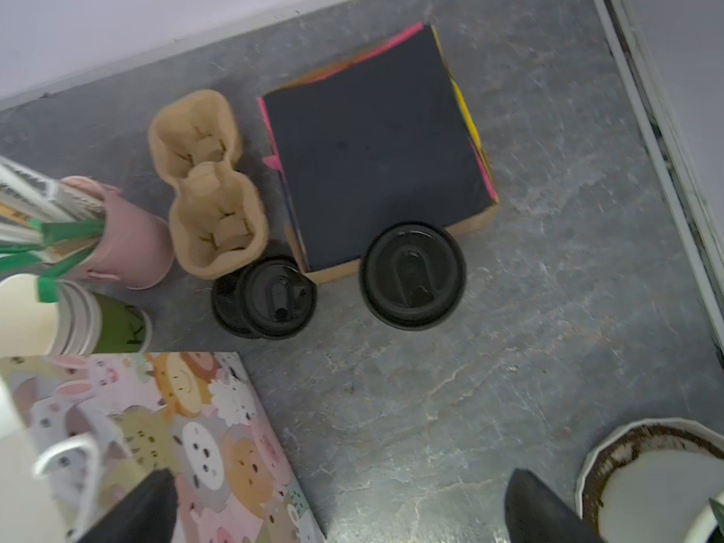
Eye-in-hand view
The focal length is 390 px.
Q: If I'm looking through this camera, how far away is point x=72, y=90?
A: 551 millimetres.
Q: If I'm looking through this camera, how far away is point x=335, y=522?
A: 398 millimetres.
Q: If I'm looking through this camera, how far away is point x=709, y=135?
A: 426 millimetres.
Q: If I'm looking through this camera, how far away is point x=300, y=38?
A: 521 millimetres.
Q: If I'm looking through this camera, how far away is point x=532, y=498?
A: 87 millimetres.
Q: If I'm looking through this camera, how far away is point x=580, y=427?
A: 395 millimetres.
